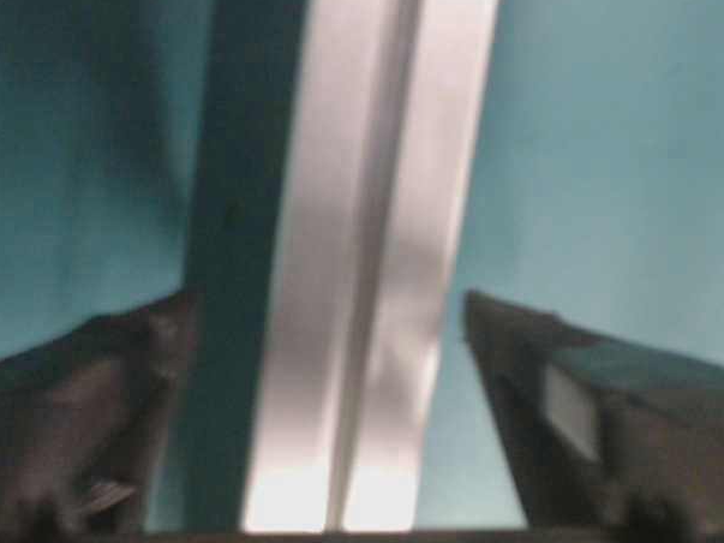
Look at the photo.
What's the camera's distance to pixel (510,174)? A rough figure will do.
Pixel (510,174) sits about 17cm away.
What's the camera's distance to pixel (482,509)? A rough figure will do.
Pixel (482,509) sits about 19cm away.
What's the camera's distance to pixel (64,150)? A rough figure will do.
Pixel (64,150) sits about 16cm away.
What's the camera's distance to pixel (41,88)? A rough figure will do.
Pixel (41,88) sits about 16cm away.
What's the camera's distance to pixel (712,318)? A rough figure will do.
Pixel (712,318) sits about 18cm away.
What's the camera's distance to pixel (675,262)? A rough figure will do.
Pixel (675,262) sits about 18cm away.
